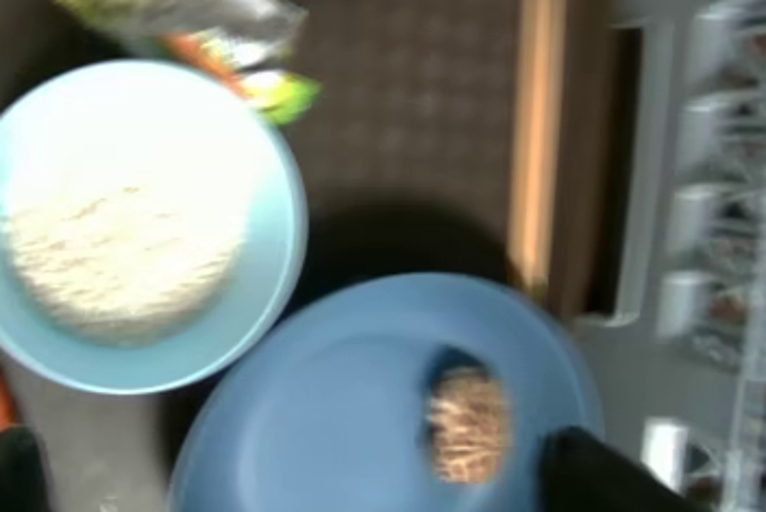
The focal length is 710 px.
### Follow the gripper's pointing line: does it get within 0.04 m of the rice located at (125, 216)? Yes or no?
no

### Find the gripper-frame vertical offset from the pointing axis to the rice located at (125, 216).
0.052 m down

